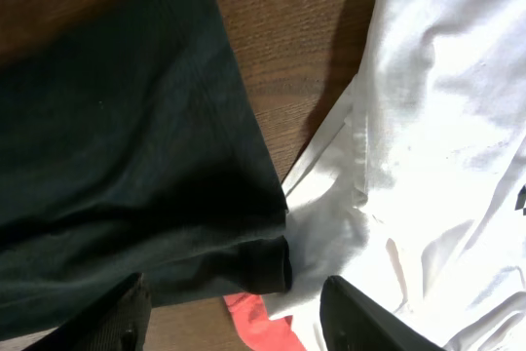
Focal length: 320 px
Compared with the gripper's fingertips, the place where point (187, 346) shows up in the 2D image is lower.
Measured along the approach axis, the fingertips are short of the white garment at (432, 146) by 9.7 centimetres.
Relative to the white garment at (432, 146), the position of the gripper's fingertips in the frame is lower.
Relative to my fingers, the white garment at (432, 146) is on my right.
